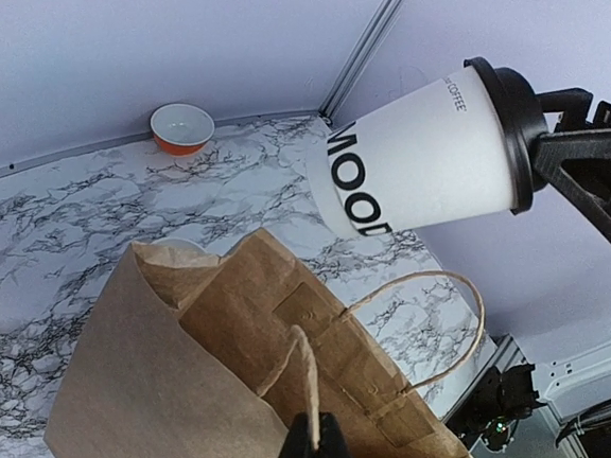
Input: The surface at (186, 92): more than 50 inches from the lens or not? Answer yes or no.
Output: no
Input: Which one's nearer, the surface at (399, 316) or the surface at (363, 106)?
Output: the surface at (399, 316)
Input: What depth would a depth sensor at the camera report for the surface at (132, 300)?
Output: around 6.4 inches
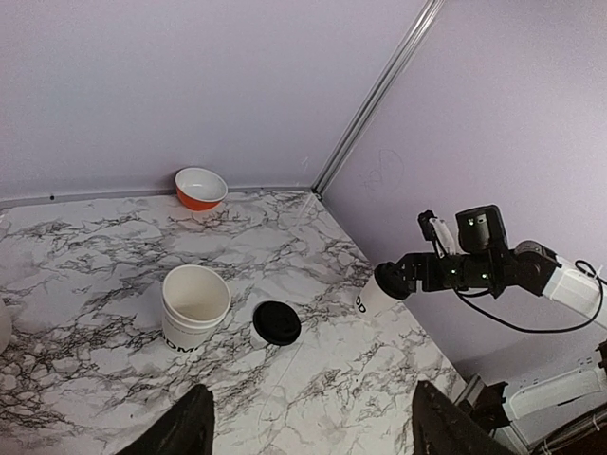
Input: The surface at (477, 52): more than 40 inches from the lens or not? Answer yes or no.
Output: no
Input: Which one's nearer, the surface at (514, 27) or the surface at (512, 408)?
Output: the surface at (512, 408)
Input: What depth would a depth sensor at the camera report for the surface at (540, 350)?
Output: around 23.0 inches
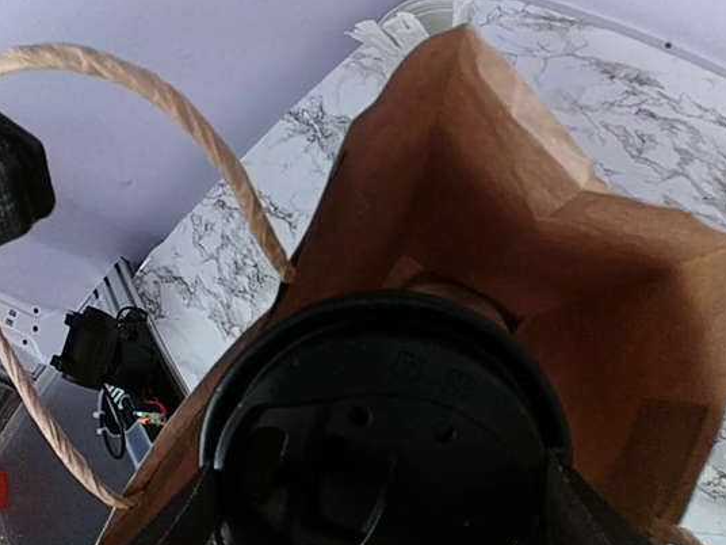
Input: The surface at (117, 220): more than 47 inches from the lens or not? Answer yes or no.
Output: no
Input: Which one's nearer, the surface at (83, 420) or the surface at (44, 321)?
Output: the surface at (44, 321)
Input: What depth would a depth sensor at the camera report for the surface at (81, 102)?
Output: around 20.1 inches
